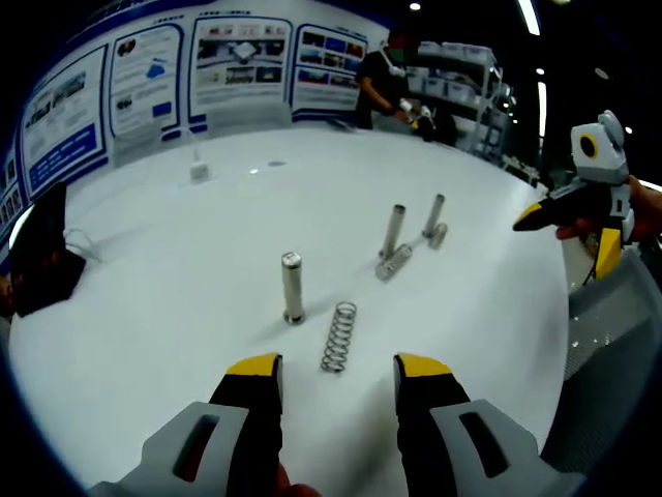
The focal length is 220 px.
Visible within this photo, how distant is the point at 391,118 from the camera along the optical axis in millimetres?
1328

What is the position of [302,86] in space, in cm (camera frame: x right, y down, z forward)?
(-32.7, -171.0, 175.5)

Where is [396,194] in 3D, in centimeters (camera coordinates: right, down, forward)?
(11.0, -10.6, 36.9)

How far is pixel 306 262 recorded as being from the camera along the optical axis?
0.206m

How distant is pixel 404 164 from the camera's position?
0.568m

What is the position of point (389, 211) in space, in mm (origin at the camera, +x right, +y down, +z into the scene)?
(80, -61, 309)

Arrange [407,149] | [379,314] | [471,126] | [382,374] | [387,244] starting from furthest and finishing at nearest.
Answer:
[471,126] → [407,149] → [387,244] → [379,314] → [382,374]

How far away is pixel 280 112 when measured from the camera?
2.938ft

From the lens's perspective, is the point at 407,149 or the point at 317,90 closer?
the point at 407,149

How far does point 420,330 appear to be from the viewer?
156 mm

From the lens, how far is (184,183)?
0.344 m

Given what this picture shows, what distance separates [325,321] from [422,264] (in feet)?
0.410

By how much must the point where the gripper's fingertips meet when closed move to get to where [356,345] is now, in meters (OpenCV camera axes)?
(0.012, 0.006, 0.029)

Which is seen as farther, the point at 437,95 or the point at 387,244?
the point at 437,95

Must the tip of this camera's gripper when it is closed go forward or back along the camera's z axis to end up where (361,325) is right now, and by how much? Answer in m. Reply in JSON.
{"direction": "forward", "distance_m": 0.042}

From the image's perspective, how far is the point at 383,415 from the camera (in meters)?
0.104

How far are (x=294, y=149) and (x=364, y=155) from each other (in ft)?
0.660

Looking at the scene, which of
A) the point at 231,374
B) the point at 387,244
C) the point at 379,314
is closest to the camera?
the point at 231,374

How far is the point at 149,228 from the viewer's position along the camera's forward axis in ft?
0.734

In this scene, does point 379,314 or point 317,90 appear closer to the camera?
point 379,314

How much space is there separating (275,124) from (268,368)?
1.110 meters

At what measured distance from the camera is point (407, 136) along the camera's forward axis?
1.333m

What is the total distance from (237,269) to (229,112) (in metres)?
0.928

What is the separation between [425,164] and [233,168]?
0.563m

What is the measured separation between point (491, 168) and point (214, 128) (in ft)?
4.948

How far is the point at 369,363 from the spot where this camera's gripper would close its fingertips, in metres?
0.031

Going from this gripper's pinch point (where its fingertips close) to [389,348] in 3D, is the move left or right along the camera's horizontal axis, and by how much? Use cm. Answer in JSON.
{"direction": "right", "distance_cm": 3.6}
